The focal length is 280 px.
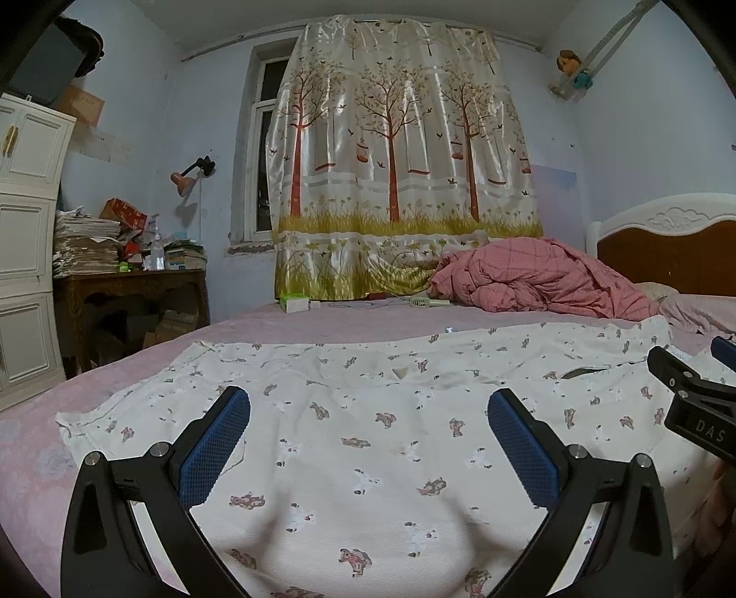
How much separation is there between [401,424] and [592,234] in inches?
72.95

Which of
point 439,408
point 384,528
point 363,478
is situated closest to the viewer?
point 384,528

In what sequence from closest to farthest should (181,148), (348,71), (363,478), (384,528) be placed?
1. (384,528)
2. (363,478)
3. (348,71)
4. (181,148)

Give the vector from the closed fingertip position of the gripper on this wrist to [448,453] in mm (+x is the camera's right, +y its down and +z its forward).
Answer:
(65, 80, 65)

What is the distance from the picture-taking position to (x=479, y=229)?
52.42 inches

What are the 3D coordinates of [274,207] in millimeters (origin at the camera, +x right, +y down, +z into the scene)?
(-479, -522, 1352)

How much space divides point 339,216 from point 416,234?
15.38 inches

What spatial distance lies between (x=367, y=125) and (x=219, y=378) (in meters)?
1.494

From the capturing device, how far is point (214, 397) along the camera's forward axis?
0.842 ft

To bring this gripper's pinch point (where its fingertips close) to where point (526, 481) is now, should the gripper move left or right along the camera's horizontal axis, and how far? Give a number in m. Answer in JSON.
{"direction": "right", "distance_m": 0.050}

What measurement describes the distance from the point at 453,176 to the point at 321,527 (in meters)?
1.455

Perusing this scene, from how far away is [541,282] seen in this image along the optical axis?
0.988 m

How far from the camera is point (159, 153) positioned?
4.429ft

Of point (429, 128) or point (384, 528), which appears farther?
point (429, 128)

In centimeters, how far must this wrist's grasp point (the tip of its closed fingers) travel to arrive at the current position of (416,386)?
16.2

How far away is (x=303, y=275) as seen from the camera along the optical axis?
1285 millimetres

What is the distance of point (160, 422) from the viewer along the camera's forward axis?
19.6cm

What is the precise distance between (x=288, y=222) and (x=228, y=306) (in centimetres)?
60.2

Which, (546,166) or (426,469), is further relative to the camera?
(546,166)

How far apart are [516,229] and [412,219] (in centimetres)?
59.0

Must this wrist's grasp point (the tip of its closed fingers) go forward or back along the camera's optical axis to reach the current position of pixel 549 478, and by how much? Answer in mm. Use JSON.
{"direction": "back", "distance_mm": 77}

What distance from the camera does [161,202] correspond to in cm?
139.9

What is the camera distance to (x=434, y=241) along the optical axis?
1.352m

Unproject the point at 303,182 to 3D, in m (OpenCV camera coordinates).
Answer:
(-0.309, -0.613, 1.266)

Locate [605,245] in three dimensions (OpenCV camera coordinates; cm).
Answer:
(143.4, -37.2, 121.6)

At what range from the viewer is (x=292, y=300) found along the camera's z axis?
3.718ft

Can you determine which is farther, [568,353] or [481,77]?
[481,77]
